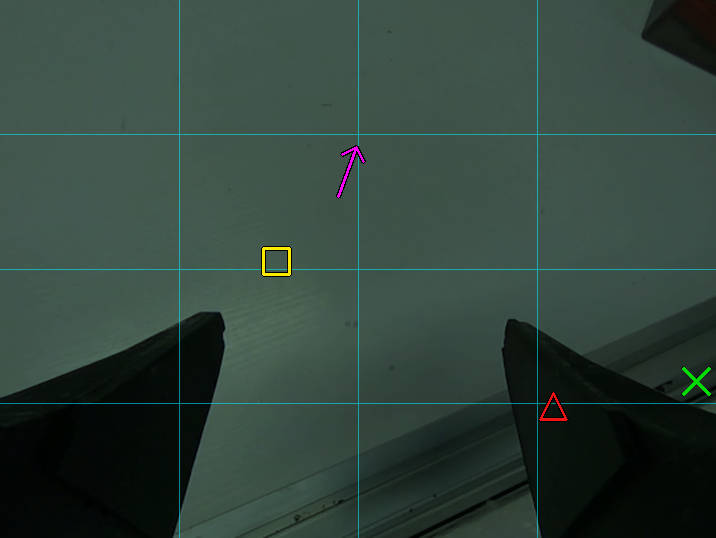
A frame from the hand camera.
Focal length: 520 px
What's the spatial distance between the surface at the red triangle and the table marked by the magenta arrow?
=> 11.8 inches
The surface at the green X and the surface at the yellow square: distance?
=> 13.0 inches
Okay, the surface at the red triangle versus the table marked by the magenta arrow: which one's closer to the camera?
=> the surface at the red triangle
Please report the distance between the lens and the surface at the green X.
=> 15.0 inches
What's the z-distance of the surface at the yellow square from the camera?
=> 14.2 inches
